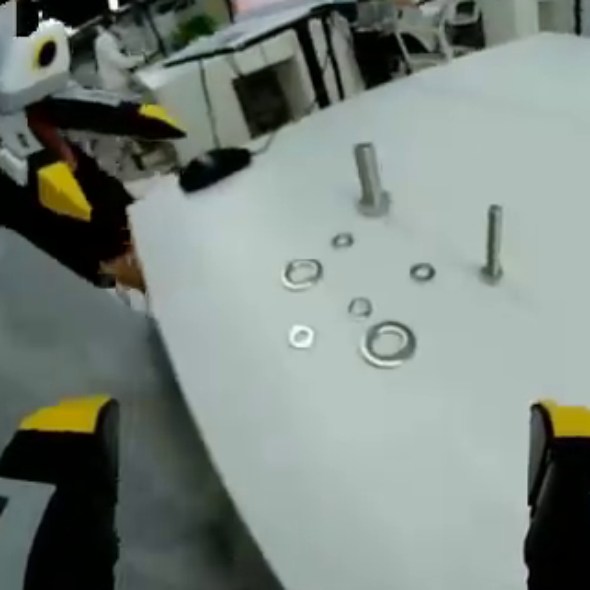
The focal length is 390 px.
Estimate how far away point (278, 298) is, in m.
0.299
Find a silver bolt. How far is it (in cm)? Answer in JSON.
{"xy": [375, 201], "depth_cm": 35.2}
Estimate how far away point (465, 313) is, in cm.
24.2
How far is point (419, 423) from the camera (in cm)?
19.4
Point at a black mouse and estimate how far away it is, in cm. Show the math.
Location: (215, 164)
Edges: (180, 183), (247, 149)
Size in pixels = √((247 - 180)² + (183 - 149)²) = 75 px
Physical size ≈ 10.1 cm
Depth = focal length · physical size / size in pixels = 390 · 10.1 / 75 = 52.5 cm
